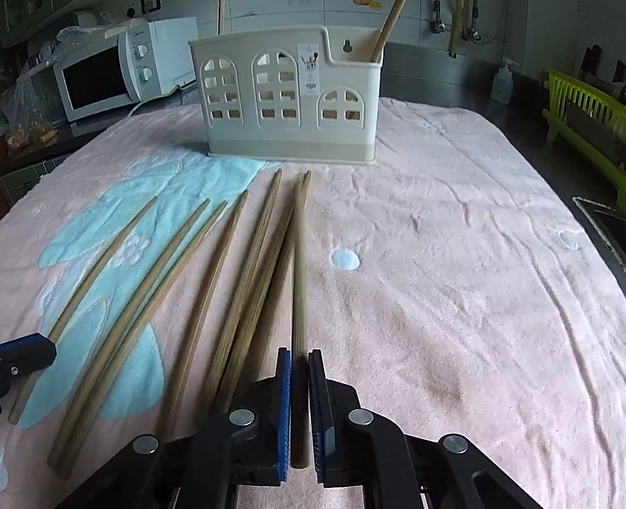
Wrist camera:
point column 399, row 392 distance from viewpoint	138 millimetres
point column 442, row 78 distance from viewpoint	919 millimetres
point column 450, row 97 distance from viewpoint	955 millimetres
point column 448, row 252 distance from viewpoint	213 millimetres
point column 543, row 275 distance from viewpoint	195 millimetres
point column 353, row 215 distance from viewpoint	244 millimetres
